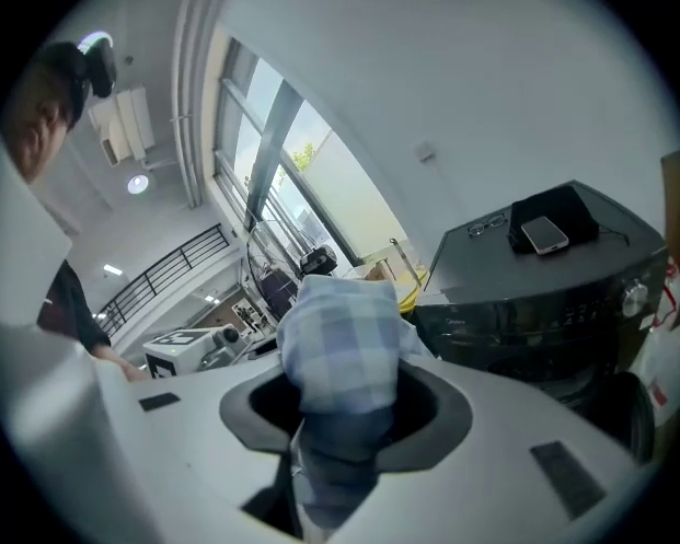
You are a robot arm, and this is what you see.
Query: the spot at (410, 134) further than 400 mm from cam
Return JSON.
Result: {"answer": true}
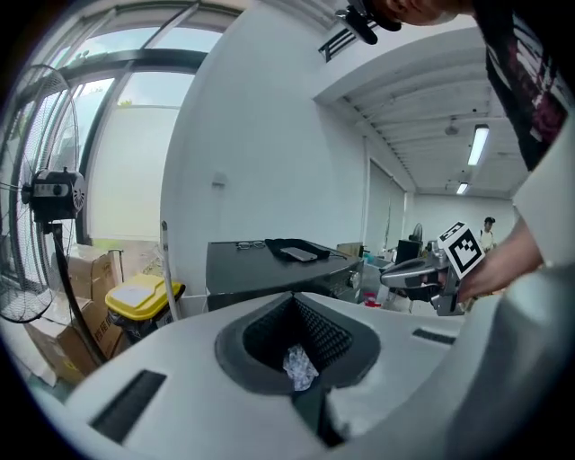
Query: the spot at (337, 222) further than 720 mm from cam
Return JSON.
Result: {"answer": true}
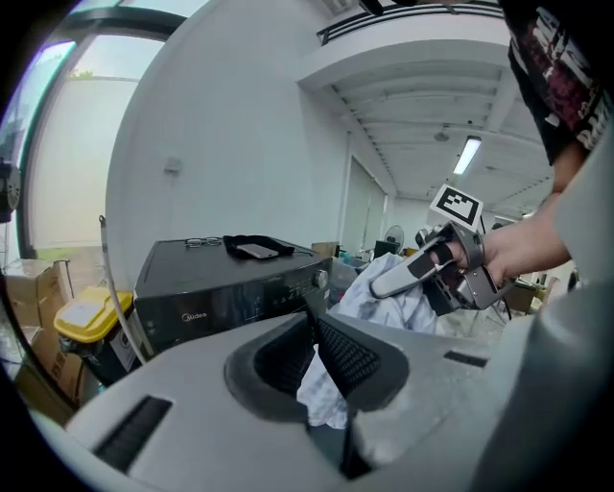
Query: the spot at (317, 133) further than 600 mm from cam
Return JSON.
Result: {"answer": true}
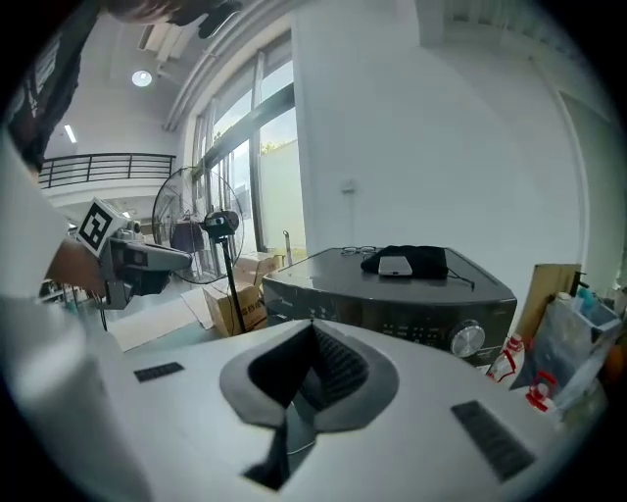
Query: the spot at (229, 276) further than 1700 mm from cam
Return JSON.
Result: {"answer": false}
